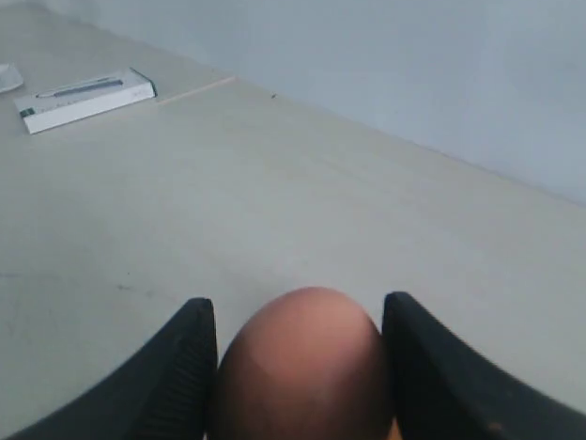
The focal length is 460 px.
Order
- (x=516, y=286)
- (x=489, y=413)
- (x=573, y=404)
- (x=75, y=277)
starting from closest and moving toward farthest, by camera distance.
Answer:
(x=489, y=413) < (x=573, y=404) < (x=516, y=286) < (x=75, y=277)

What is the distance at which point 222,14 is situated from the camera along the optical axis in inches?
28.66

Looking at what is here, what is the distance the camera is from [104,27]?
1153mm

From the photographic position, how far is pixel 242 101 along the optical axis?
0.70 metres

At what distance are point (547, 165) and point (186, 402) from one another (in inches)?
16.91

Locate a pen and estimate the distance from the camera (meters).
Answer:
(103,85), 0.743 meters

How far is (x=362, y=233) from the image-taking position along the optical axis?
41.5 centimetres

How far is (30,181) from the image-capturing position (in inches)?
21.85

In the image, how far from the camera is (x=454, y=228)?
1.343ft

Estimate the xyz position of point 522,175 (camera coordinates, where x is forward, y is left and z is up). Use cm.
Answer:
(45.2, -22.3, 4.4)

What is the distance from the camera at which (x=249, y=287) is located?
0.37 metres

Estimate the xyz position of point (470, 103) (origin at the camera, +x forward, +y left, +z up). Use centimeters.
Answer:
(46.0, -17.7, 11.6)

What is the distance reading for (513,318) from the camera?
0.33 meters

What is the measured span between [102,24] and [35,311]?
39.58 inches

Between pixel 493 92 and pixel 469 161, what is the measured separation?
81mm

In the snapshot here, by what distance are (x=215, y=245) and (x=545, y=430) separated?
37.4 centimetres

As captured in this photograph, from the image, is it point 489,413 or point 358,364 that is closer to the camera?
point 489,413

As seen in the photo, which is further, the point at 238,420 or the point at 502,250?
the point at 502,250
